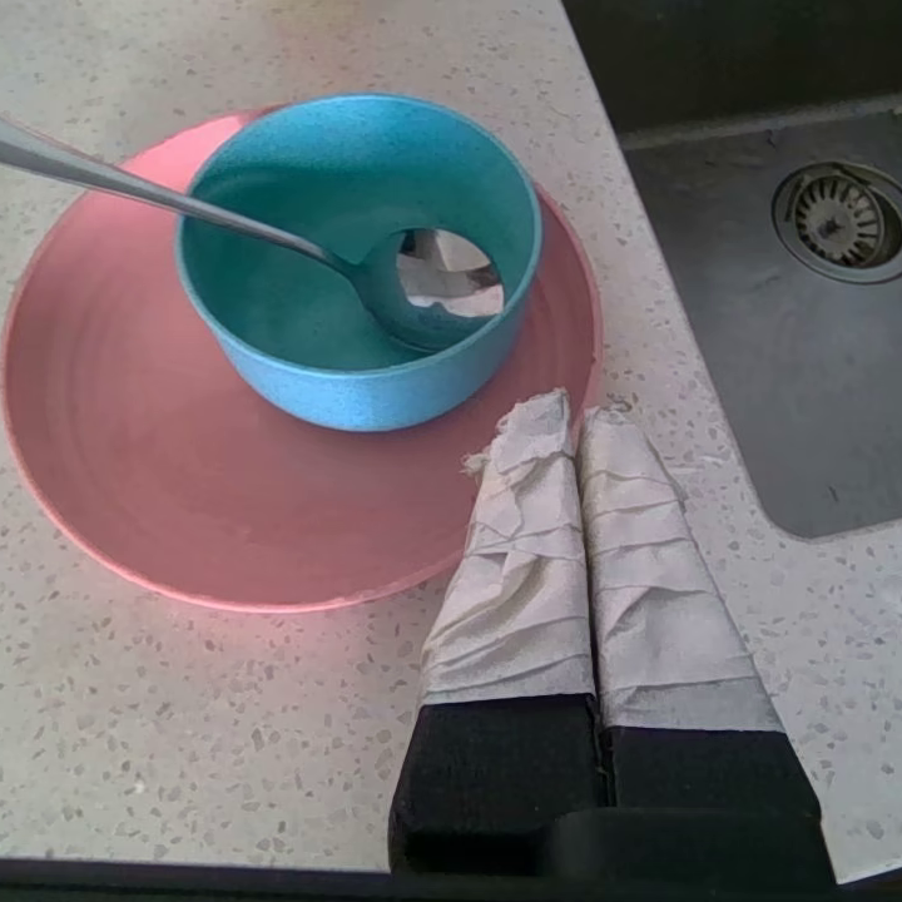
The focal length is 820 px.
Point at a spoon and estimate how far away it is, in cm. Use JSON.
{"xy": [431, 296], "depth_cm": 27.3}
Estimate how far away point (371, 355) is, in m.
0.287
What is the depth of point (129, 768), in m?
0.242
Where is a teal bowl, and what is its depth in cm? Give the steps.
Position in the image: (353, 167)
Edge pixels: (309, 420), (397, 96)
Size in pixels = √((397 - 309)² + (420 - 96)²) = 336 px
Actual size ≈ 12.0 cm
Depth = focal length · actual size / size in pixels = 820 · 12.0 / 336 = 29.3 cm
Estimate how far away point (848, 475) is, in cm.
53.3
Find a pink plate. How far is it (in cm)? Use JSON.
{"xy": [259, 511], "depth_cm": 26.6}
